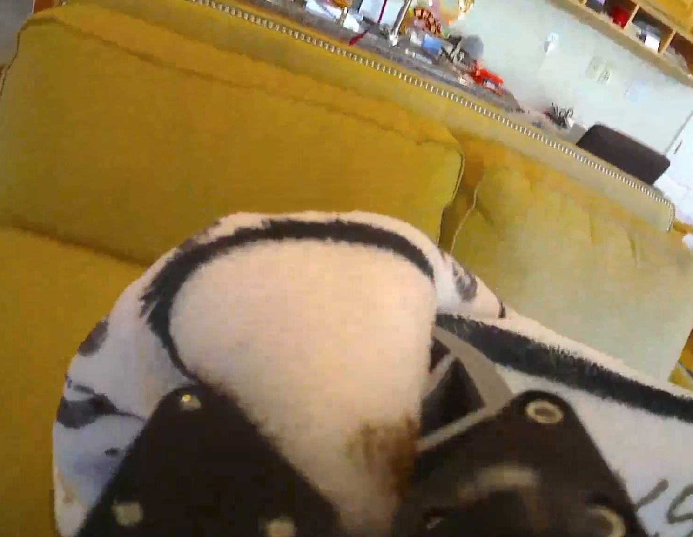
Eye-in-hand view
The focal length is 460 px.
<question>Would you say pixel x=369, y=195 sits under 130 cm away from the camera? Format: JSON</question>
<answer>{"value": true}</answer>
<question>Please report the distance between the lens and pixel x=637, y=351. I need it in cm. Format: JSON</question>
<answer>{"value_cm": 79.7}</answer>
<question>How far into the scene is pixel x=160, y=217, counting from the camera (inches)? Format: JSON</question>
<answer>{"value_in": 22.1}</answer>
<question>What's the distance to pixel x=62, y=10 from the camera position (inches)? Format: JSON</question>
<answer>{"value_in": 20.5}</answer>
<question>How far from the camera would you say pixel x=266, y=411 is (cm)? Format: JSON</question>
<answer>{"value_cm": 8.6}</answer>
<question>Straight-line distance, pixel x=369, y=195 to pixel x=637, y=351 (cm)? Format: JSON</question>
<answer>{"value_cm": 59.5}</answer>
